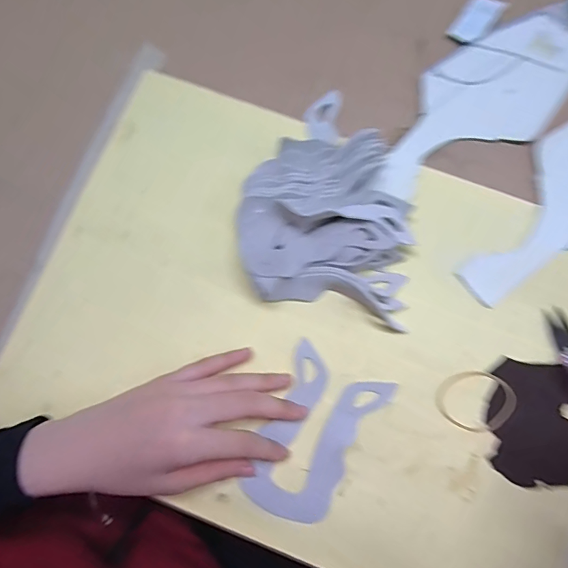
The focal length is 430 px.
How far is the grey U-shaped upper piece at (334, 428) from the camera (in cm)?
31.9
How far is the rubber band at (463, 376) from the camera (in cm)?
32.0
